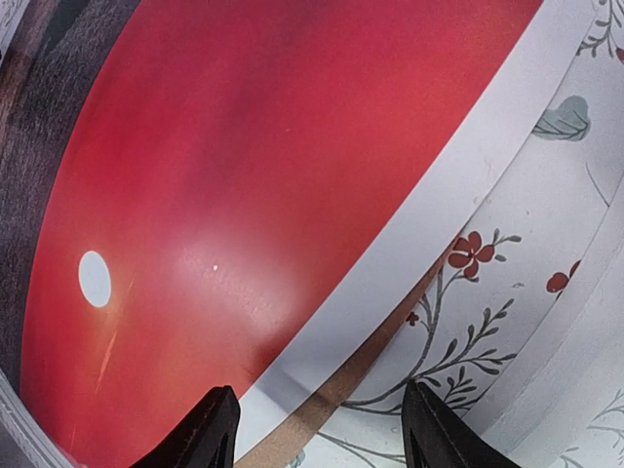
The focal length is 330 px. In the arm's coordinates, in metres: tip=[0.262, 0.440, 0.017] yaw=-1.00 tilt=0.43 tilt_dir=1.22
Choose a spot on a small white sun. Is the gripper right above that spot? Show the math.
Small white sun: at (94, 275)
Going straight down, the gripper lands at: (324, 390)
Error right in the image ≈ -0.101 m
Error up in the image ≈ 0.033 m
Image right, in the arm's axes = (cos(yaw), sin(yaw)) = (cos(-1.00), sin(-1.00)) = (0.540, -0.841)
Image up, in the arm's axes = (-sin(yaw), cos(yaw)) = (0.841, 0.540)
Move = error right × image right + error up × image up = -0.101 × (0.540, -0.841) + 0.033 × (0.841, 0.540) = (-0.027, 0.103) m
Target = tip + move = (0.262, 0.440) + (-0.027, 0.103) = (0.235, 0.543) m
Distance to move = √((-0.027)² + 0.103²) = 0.106 m
Lined up (within 0.02 m)? 0.106 ≥ 0.02, so no
